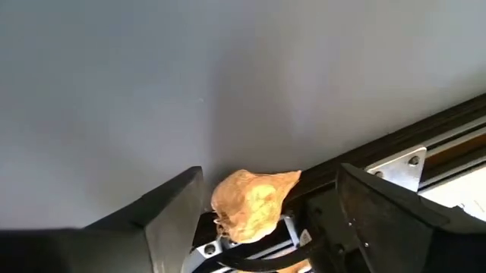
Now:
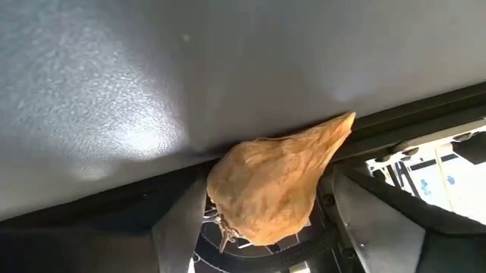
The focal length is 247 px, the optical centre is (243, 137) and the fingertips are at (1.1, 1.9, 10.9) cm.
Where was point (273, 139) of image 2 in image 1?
[257, 173]
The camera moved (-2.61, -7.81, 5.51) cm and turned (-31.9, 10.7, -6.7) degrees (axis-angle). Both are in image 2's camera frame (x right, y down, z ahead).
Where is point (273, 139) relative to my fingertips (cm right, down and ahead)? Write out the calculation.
Same point in image 1: (257, 173)
Lens distortion: small
With the camera's turn undone = (257, 173) rotated by (31.9, -10.7, 6.7) degrees = (213, 27)
Shift in y = 27 - 139 = -112 px
Pixels from centre = 27 - 137 = -110 px
Depth = (focal length · move down - pixels from centre · move ahead) / shift = (247 · (-7.81) - (-110) · 5.51) / (-112) = (-1929.07 - (-606.1)) / (-112) = -1322.97 / (-112) = 11.8 cm
Right of the camera = (x - centre x) · depth / focal length = (273 - 243) · 11.8 / 247 = 1.4 cm
Down from the camera = (y - centre y) · depth / focal length = (139 - 137) · 11.8 / 247 = 0.1 cm
From the fingertips = (right, down, depth) - fingertips = (1.4, 0.1, 11.8) - (1.1, 1.9, 10.9) = (0.3, -1.8, 0.9) cm
Between the fingers? maybe
